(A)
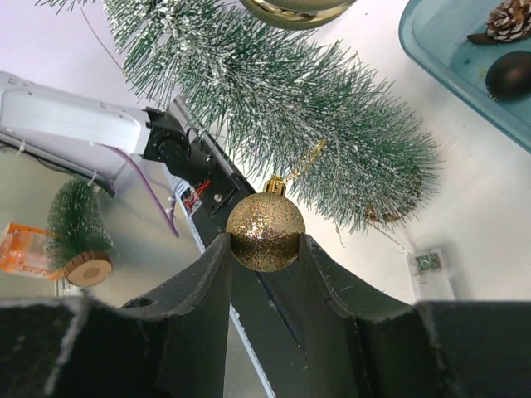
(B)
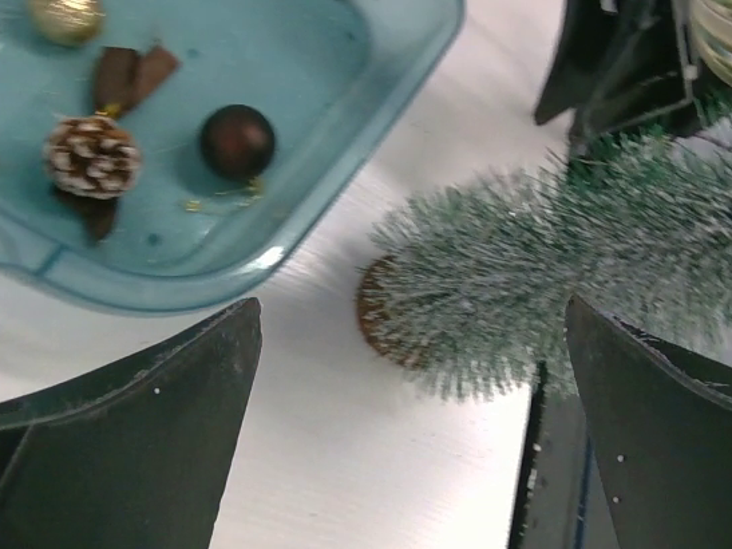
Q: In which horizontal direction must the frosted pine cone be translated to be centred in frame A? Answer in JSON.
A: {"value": "left"}
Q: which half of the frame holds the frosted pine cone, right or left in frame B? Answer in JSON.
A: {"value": "left"}
